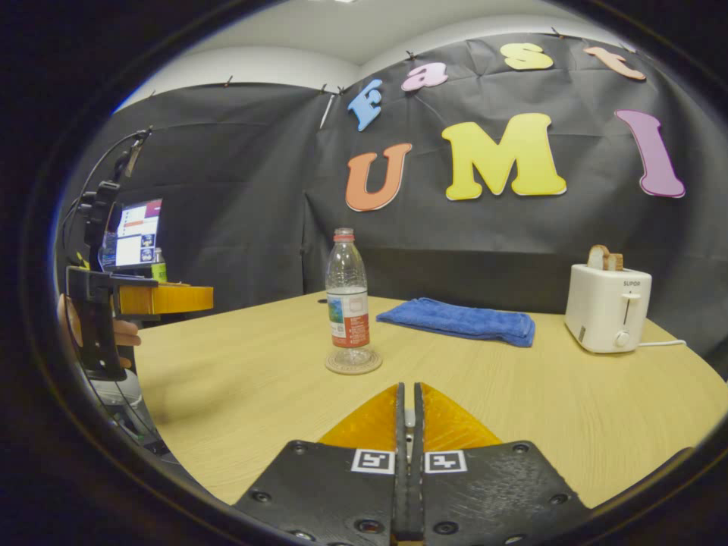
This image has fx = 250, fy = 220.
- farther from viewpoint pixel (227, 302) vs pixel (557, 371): Pixel (227, 302)
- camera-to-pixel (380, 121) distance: 0.902 meters
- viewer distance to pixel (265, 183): 1.040 meters
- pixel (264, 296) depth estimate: 1.040 meters
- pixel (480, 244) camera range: 0.598 meters
